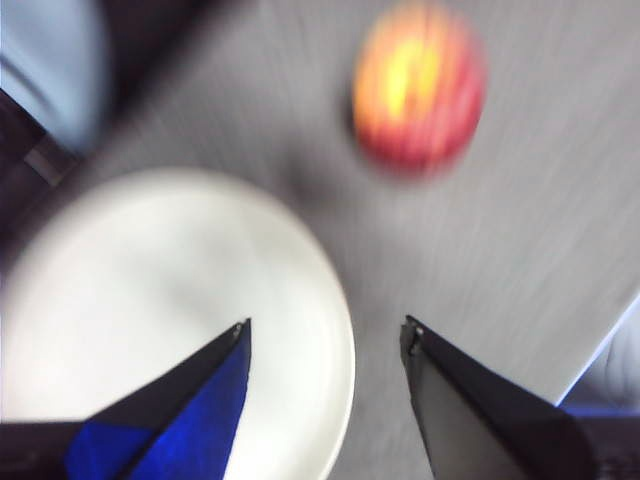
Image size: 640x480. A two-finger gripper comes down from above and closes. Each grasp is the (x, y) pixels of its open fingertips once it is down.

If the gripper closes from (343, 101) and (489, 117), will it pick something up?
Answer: Yes

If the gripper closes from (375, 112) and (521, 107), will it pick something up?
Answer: No

